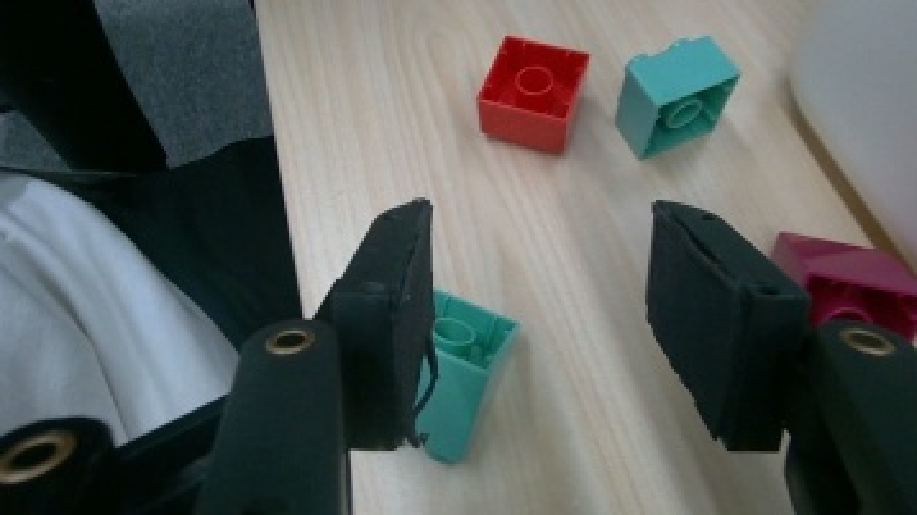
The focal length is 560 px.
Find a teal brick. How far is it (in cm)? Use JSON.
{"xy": [464, 372], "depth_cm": 13.8}
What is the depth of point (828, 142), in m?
0.185
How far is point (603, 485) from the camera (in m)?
0.151
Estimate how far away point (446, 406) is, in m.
0.142
